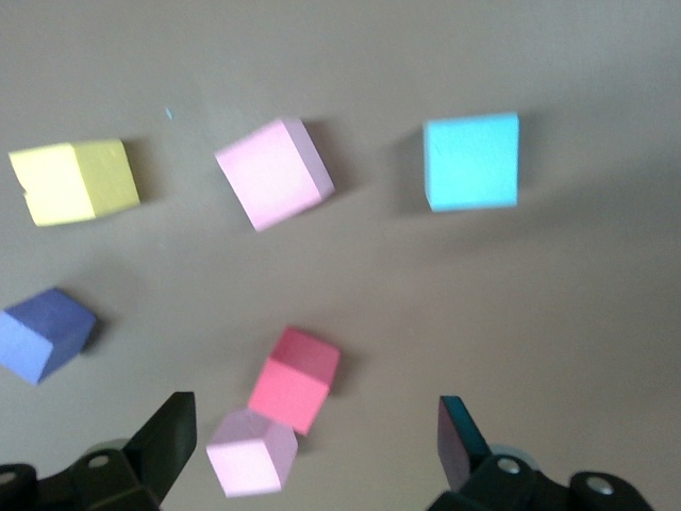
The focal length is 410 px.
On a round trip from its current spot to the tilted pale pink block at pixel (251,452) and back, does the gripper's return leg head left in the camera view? No
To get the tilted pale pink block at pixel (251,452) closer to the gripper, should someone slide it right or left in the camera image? Right
